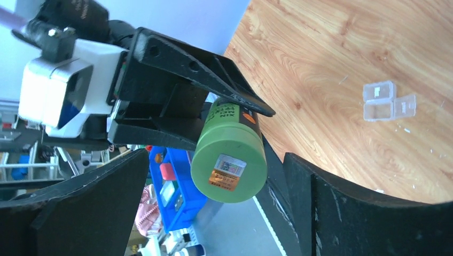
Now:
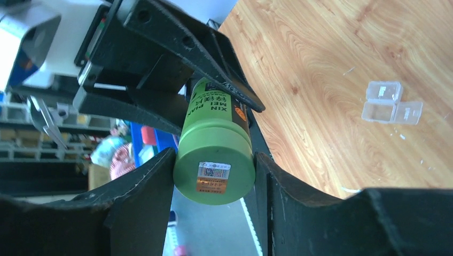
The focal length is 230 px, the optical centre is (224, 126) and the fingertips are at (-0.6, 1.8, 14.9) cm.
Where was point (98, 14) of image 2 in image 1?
[120, 59]
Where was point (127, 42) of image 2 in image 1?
[145, 77]
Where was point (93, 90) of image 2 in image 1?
[123, 121]
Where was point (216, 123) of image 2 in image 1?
[227, 125]
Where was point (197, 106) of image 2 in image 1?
[210, 118]
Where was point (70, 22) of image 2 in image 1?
[100, 70]
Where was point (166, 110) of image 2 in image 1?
[187, 132]
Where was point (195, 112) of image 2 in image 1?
[208, 122]
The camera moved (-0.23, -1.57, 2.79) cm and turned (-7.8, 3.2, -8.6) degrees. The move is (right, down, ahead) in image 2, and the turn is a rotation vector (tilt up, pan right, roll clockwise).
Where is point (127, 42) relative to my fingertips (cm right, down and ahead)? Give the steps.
In image 1: (145, 77)
Lens distortion: too large to triangulate
Estimated depth ≈ 15.6 cm
Right of the camera = (x − centre x) × depth / focal length = (127 − 224) × 15.6 / 230 = -6.6 cm
Down from the camera = (y − centre y) × depth / focal length = (42 − 126) × 15.6 / 230 = -5.7 cm
Offset = (right, down, depth) − fingertips = (-6.6, -5.7, 15.6) − (-0.6, 1.8, 14.9) = (-6.0, -7.5, 0.7) cm
Between the fingers? no
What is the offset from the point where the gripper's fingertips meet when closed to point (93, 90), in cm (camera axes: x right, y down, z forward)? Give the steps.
In image 1: (123, 121)
Lens distortion: small, but the shift is too small to rely on once the turn is undone
Estimated depth ≈ 16.5 cm
Right of the camera = (x − centre x) × depth / focal length = (93 − 224) × 16.5 / 230 = -9.4 cm
Down from the camera = (y − centre y) × depth / focal length = (90 − 126) × 16.5 / 230 = -2.6 cm
Offset = (right, down, depth) − fingertips = (-9.4, -2.6, 16.5) − (-0.6, 1.8, 14.9) = (-8.8, -4.4, 1.6) cm
Between the fingers? no
